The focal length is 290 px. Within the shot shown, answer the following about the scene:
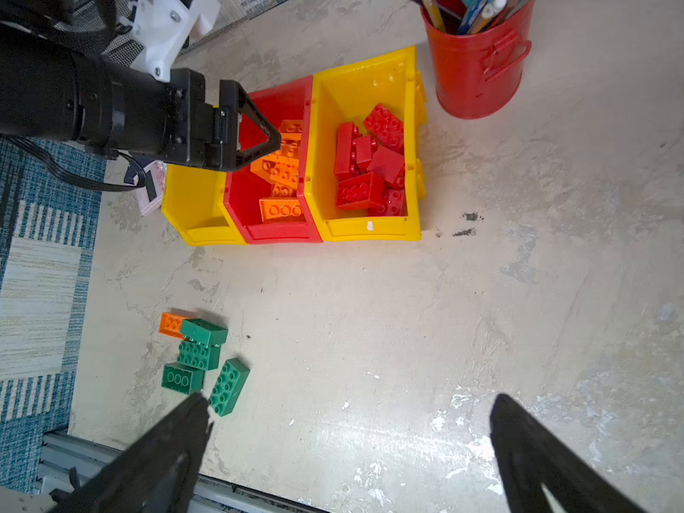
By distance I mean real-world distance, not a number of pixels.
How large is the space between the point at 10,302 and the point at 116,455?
352mm

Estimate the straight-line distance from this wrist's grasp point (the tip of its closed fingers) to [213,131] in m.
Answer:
0.232

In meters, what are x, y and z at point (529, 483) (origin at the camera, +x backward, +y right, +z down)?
(-0.079, 0.052, 0.059)

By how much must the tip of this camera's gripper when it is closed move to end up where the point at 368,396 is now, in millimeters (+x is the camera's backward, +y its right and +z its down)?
(-241, 29, 103)

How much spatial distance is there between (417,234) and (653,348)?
21.8 cm

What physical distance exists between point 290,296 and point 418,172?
0.755ft

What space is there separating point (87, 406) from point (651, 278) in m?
0.854

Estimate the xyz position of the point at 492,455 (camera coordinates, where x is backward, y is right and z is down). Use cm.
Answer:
(-27.7, 14.6, 18.1)

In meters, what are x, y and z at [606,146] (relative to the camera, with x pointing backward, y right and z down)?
(-0.273, 0.259, -0.100)

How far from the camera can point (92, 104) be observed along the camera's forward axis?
0.189 m

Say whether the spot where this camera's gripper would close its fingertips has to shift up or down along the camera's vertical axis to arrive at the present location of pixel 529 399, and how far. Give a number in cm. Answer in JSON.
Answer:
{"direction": "down", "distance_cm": 7.8}

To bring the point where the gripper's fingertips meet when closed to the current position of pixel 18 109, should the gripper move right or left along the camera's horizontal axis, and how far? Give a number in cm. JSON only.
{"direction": "left", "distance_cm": 18.2}

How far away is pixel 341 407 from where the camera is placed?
1.142ft

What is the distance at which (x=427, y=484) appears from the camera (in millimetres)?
297

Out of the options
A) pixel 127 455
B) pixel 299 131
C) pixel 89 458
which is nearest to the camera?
pixel 127 455

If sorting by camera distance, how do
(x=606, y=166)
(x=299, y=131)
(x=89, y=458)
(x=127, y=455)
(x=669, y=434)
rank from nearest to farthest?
(x=127, y=455)
(x=669, y=434)
(x=606, y=166)
(x=299, y=131)
(x=89, y=458)

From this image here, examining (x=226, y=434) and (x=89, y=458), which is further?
(x=89, y=458)

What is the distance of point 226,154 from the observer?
0.784ft

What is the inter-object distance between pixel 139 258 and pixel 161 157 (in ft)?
1.321

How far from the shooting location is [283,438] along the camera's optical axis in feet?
1.231

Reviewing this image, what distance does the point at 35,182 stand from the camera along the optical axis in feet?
2.012

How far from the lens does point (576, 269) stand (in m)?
0.269

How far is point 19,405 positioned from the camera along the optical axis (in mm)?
574

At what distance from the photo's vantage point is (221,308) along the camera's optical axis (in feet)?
1.491

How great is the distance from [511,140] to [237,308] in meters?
0.414

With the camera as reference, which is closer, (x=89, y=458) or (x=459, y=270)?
(x=459, y=270)

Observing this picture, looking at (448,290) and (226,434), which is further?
(226,434)
